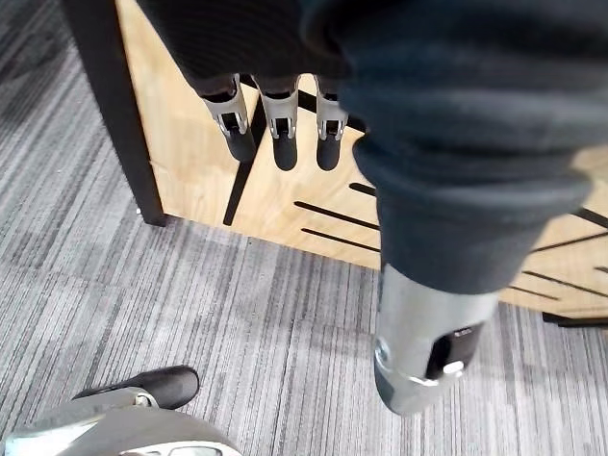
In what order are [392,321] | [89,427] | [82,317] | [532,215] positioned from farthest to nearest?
[82,317], [89,427], [392,321], [532,215]

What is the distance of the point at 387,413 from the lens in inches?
26.39

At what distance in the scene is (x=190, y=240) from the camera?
2.104 ft

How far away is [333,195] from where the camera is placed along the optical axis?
385mm

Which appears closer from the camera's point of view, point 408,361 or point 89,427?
point 408,361

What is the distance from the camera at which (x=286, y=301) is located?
670mm

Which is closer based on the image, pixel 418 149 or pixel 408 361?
pixel 418 149

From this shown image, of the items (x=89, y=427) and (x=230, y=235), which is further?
(x=230, y=235)

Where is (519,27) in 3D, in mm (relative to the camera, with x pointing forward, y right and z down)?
(41, 31, -29)

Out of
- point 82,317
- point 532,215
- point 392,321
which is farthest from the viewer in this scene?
point 82,317

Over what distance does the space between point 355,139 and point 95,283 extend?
0.56 m

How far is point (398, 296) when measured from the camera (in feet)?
0.29

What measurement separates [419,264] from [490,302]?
0.079 feet

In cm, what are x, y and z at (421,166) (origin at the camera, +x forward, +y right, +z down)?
(6.2, 2.5, -1.3)

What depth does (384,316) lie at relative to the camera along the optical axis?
98 millimetres

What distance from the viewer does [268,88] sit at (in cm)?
13.1

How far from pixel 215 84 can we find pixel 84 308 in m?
0.60

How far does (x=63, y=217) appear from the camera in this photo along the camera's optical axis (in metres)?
0.57

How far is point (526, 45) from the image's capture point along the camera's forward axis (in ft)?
0.14

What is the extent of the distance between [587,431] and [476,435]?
0.46 metres

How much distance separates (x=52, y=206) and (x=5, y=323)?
217 mm

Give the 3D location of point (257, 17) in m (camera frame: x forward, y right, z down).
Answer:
(0.065, -0.010, -0.046)

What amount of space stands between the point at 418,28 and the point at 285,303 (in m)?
0.66
